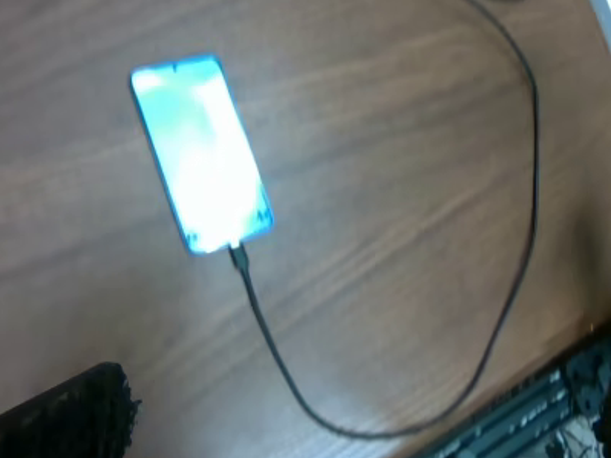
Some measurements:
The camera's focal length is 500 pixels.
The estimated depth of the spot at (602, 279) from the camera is 532mm.
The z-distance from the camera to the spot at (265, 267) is 447mm.
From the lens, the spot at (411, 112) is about 488mm away.
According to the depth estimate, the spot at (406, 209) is 481mm from the camera.
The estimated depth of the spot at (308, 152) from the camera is 461mm.
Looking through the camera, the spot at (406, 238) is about 479mm away.
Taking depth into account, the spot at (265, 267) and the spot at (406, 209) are 147mm apart.
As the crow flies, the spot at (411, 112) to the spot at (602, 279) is 297mm.
